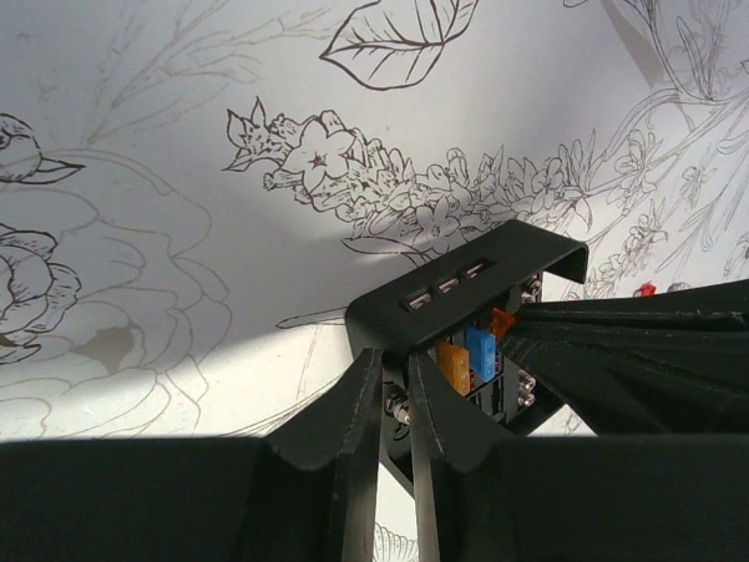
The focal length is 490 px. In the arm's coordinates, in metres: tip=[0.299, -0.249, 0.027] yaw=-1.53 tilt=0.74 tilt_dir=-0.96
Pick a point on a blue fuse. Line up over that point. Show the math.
Blue fuse: pixel (480, 343)
Where the gripper would land: (356, 342)
Offset right in the image ~ 0.035 m
Offset up in the image ~ -0.003 m
Image right, in the arm's axes = (cos(yaw), sin(yaw)) = (cos(-1.53), sin(-1.53)) = (0.041, -0.999)
Image up, in the arm's axes = (-sin(yaw), cos(yaw)) = (0.999, 0.041)
Move = offset right * image right + offset up * image up = 0.035 * (0.041, -0.999) + (-0.003) * (0.999, 0.041) = (-0.002, -0.035) m
Target = tip + move = (0.299, -0.249) + (-0.002, -0.035) = (0.297, -0.284) m
Distance to move = sqrt((-0.002)**2 + (-0.035)**2) = 0.035 m
Already lined up (within 0.02 m)? 0.035 >= 0.02, so no
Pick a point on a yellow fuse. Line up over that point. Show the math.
Yellow fuse: pixel (453, 358)
Where the gripper would land: (356, 342)
Offset right in the image ~ 0.023 m
Offset up in the image ~ -0.005 m
Image right, in the arm's axes = (cos(yaw), sin(yaw)) = (cos(-1.53), sin(-1.53)) = (0.041, -0.999)
Image up, in the arm's axes = (-sin(yaw), cos(yaw)) = (0.999, 0.041)
Move = offset right * image right + offset up * image up = 0.023 * (0.041, -0.999) + (-0.005) * (0.999, 0.041) = (-0.004, -0.023) m
Target = tip + move = (0.299, -0.249) + (-0.004, -0.023) = (0.295, -0.272) m
Distance to move = sqrt((-0.004)**2 + (-0.023)**2) = 0.023 m
Already lined up (within 0.02 m)? 0.023 >= 0.02, so no
